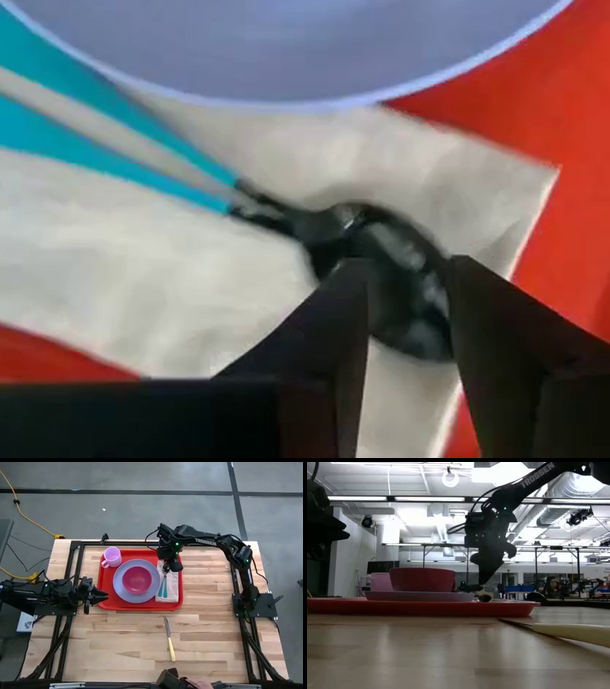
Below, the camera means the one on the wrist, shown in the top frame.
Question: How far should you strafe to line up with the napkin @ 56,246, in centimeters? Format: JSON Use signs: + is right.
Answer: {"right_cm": -12.0}

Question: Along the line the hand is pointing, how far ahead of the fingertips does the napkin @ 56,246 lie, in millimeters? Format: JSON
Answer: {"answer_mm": 57}

